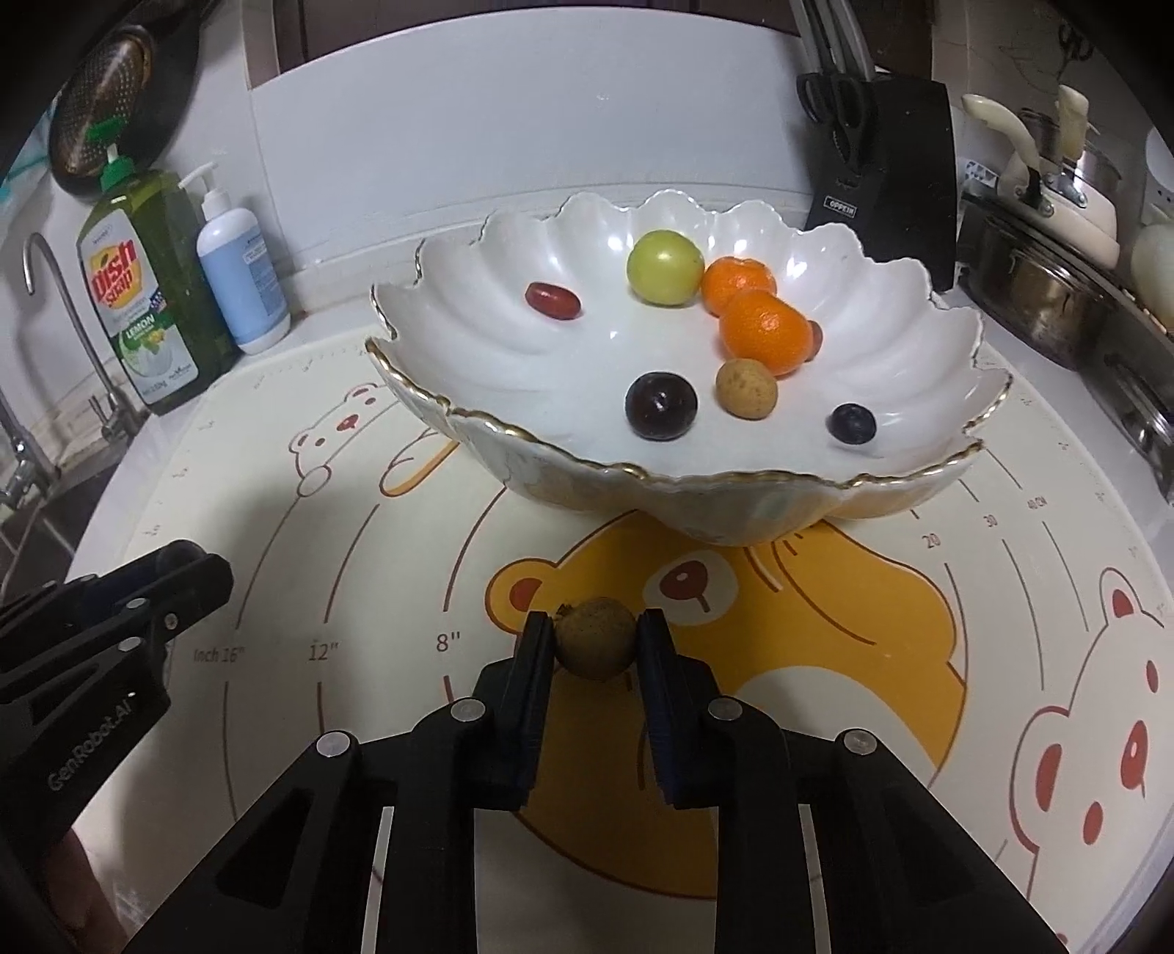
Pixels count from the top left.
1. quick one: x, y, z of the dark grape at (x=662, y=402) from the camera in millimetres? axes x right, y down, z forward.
27, -39, 170
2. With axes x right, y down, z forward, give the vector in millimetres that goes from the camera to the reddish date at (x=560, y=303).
-19, -117, 245
